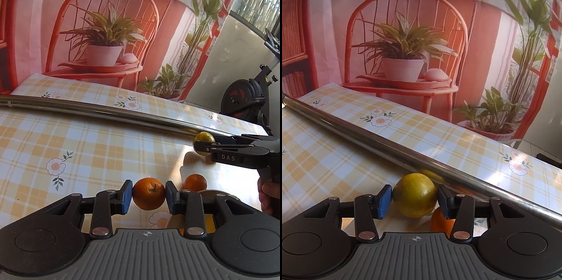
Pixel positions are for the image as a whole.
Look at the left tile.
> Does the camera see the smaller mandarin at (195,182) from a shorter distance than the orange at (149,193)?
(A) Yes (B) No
B
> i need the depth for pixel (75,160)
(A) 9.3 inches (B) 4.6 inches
A
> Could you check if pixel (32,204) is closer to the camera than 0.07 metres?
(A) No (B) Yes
A
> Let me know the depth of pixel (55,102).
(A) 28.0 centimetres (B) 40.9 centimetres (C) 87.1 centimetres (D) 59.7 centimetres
A
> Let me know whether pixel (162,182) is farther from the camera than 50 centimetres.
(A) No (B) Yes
A
